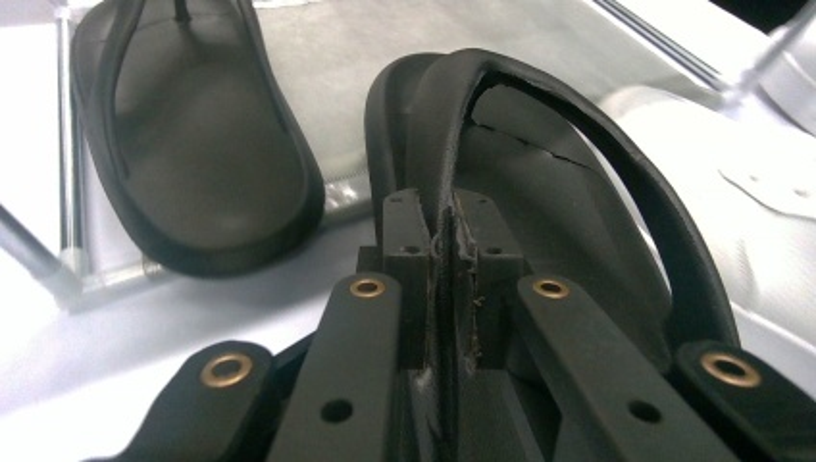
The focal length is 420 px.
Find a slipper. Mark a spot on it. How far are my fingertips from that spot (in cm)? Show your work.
Where the fingertips would meet: at (445, 238), depth ≈ 11.2 cm
Slipper: at (208, 170), depth ≈ 19.7 cm
Forward = object depth - fingertip depth = 19.7 - 11.2 = 8.5 cm
Right of the fingertips ≈ -10.4 cm
Down from the fingertips ≈ -3.1 cm
Straight-line distance = √(forward² + right² + down²) = √(8.5² + (-10.4)² + (-3.1)²) = 13.8 cm
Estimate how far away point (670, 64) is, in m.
0.366
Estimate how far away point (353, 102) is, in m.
0.287
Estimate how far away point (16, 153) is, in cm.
23.3
